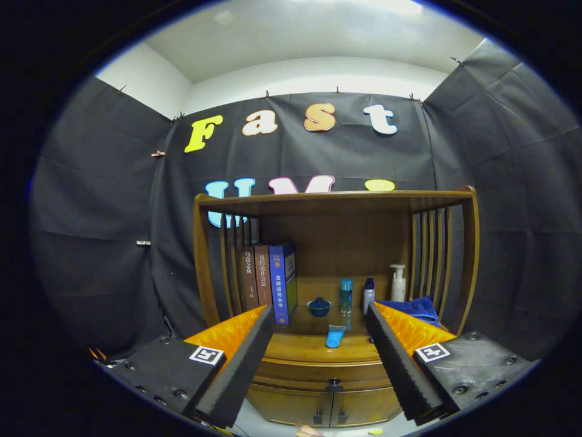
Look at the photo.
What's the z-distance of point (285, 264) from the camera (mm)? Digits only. 537
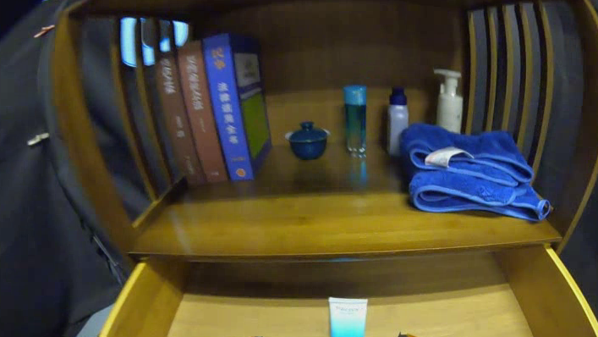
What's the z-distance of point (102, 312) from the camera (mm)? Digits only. 978
